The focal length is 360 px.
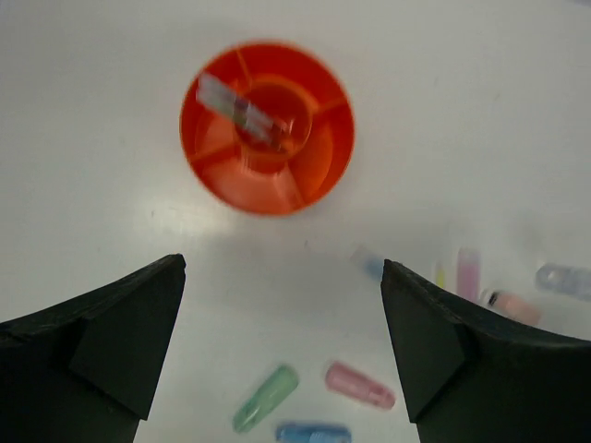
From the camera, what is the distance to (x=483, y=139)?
0.436 meters

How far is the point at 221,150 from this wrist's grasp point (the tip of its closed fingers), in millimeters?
186

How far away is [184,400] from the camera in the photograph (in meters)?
0.387

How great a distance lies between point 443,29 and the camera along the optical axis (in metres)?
0.429

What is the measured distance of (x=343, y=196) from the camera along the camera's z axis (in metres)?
0.411

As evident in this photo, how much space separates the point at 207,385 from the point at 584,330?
46.9 centimetres

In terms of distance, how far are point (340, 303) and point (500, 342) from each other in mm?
353

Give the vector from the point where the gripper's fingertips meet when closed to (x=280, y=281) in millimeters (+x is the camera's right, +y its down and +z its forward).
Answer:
(-11, 46, 252)

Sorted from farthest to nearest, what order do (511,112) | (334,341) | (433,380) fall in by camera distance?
(511,112)
(334,341)
(433,380)

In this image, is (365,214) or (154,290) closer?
(154,290)

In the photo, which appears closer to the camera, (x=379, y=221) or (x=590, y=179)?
(x=379, y=221)

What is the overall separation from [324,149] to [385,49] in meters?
0.153

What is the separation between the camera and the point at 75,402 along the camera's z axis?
0.255 ft

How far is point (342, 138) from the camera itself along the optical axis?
34.3 centimetres

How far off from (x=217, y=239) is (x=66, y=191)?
16.2cm

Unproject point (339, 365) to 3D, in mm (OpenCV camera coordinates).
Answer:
(49, 158, 408)

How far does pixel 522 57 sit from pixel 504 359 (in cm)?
50.9

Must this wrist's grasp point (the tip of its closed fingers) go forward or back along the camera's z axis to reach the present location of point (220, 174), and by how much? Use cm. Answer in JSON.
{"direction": "forward", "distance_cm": 20.6}

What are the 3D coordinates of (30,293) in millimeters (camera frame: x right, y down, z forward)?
(-270, 70, 366)

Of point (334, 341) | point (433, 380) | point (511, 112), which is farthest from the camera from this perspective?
point (511, 112)

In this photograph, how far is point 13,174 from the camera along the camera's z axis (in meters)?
0.364

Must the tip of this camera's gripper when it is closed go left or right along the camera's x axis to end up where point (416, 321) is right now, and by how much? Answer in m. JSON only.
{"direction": "right", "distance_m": 0.041}

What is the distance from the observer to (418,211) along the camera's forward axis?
424 millimetres

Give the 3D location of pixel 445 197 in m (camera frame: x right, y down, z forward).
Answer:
(0.178, -0.032, 0.429)

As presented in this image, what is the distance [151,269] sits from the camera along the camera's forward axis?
0.411 feet

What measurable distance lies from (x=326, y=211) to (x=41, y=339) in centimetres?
35.3

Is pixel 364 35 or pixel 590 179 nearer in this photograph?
pixel 364 35
